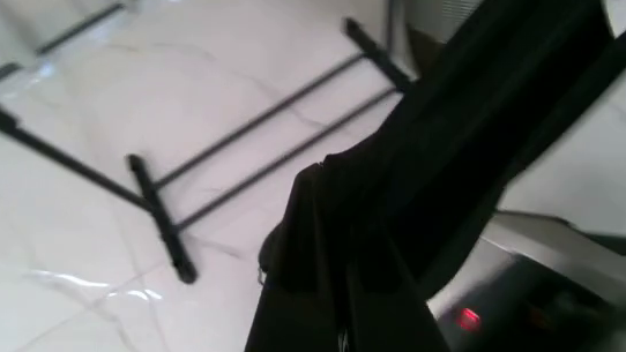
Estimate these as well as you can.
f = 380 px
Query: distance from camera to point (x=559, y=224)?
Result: 59.5 centimeters
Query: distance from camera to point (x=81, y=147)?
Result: 107.5 centimeters
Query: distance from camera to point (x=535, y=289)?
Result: 55.5 centimeters
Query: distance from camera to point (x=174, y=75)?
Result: 113.2 centimeters
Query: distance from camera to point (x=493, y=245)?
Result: 57.7 centimeters
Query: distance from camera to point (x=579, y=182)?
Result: 85.5 centimeters
